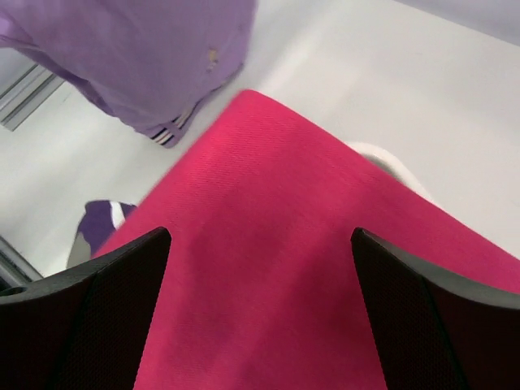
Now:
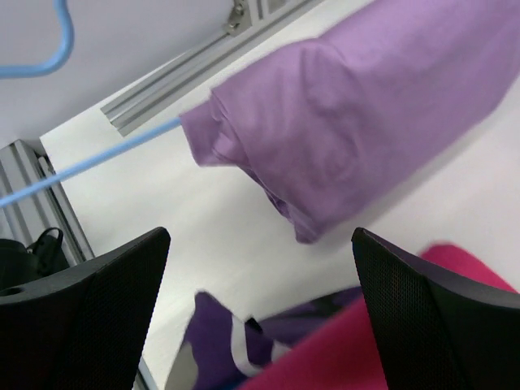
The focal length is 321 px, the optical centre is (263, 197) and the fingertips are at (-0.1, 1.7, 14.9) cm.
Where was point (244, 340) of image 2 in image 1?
[121, 211]
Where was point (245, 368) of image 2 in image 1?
[119, 225]
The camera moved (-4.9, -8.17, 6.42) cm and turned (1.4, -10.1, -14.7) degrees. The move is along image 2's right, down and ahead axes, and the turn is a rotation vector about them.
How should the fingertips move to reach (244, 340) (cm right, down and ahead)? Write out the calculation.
Match in image 1: (121, 211)
Lens distortion: small
With the camera's turn undone = (121, 211) rotated by (-1.4, 10.1, 14.7) degrees = (184, 190)
Parallax in y = 190 − 340 = -150 px
Pixels from centre = 190 − 197 = -7 px
Depth = (focal length × move down − pixels from centre × move ahead) ÷ parallax = (321 × (-8.17) − (-7) × 6.42) ÷ (-150) = (-2622.57 − (-44.94)) ÷ (-150) = -2577.63 ÷ (-150) = 17.2 cm
Right of the camera = (x − centre x) × depth ÷ focal length = (244 − 263) × 17.2 ÷ 321 = -1.0 cm
Down from the camera = (y − centre y) × depth ÷ focal length = (340 − 197) × 17.2 ÷ 321 = 7.7 cm
Offset = (right, down, depth) − fingertips = (-1.0, 7.7, 17.2) − (-0.1, 1.7, 14.9) = (-0.9, 6.0, 2.3) cm
Would closing now pinch that exact spot? no
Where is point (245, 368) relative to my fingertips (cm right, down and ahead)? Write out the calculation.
Match in image 1: (119, 225)
Lens distortion: small
With the camera's turn undone = (119, 225) rotated by (-1.4, 10.1, 14.7) degrees = (179, 203)
Parallax in y = 203 − 368 = -165 px
Pixels from centre = 203 − 197 = 6 px
Depth = (focal length × move down − pixels from centre × move ahead) ÷ parallax = (321 × (-8.17) − 6 × 6.42) ÷ (-165) = (-2622.57 − 38.52) ÷ (-165) = -2661.09 ÷ (-165) = 16.1 cm
Right of the camera = (x − centre x) × depth ÷ focal length = (245 − 263) × 16.1 ÷ 321 = -0.9 cm
Down from the camera = (y − centre y) × depth ÷ focal length = (368 − 197) × 16.1 ÷ 321 = 8.6 cm
Offset = (right, down, depth) − fingertips = (-0.9, 8.6, 16.1) − (-0.1, 1.7, 14.9) = (-0.8, 6.9, 1.2) cm
Would closing now pinch that exact spot? no
